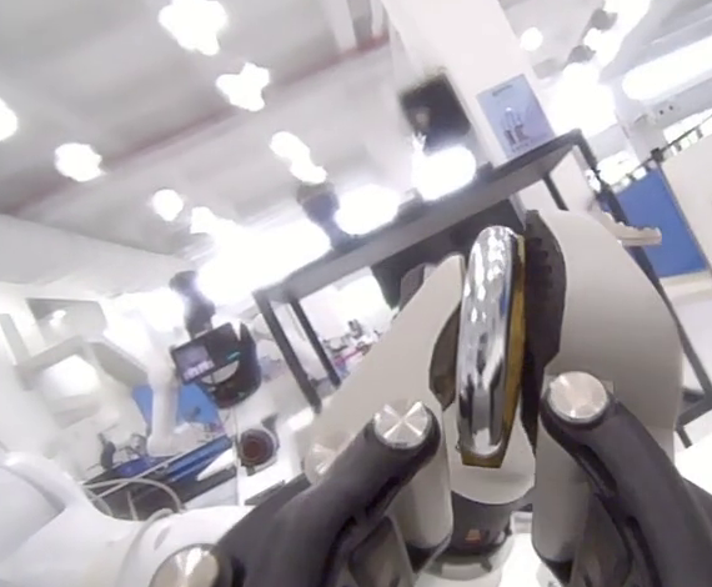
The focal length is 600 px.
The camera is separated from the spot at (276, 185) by 6.20 meters.
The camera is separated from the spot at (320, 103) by 5.43 meters.
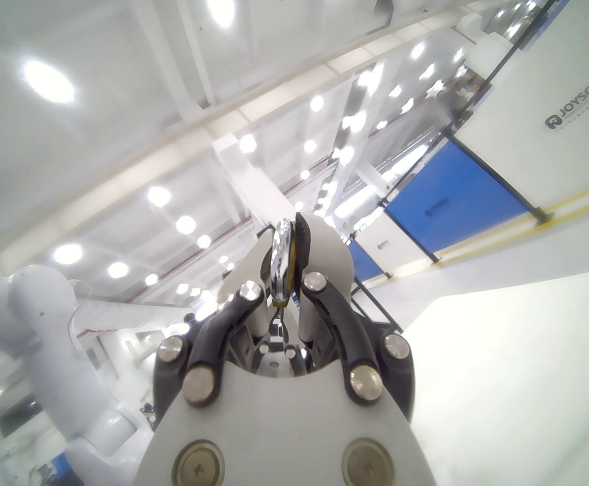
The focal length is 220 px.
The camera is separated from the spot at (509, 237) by 1.92 meters.
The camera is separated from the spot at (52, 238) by 2.33 meters.
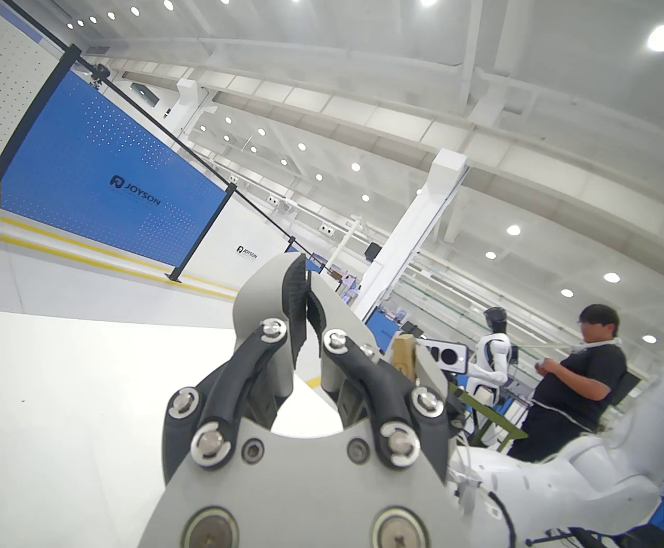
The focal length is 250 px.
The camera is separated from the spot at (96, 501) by 0.19 meters.
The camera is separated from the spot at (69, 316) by 1.18 meters.
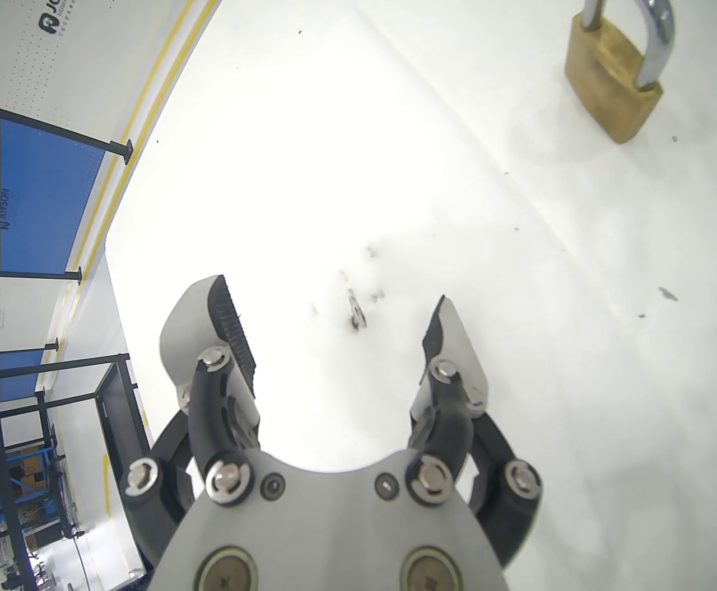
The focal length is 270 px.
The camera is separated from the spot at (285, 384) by 0.20 meters.
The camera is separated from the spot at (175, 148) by 0.30 meters.
